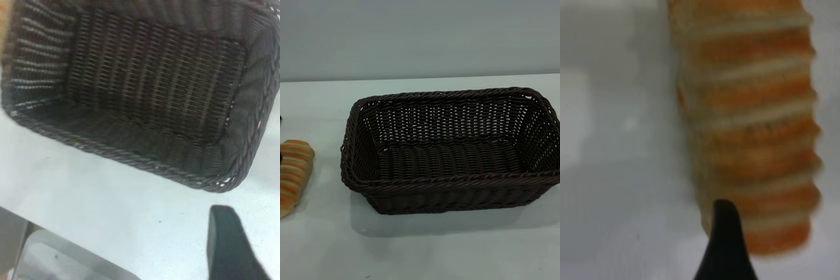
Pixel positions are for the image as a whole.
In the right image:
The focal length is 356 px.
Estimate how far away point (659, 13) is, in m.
0.178
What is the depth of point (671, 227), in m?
0.201
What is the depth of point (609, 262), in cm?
19.8
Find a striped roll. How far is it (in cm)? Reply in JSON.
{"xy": [752, 122], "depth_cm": 15.4}
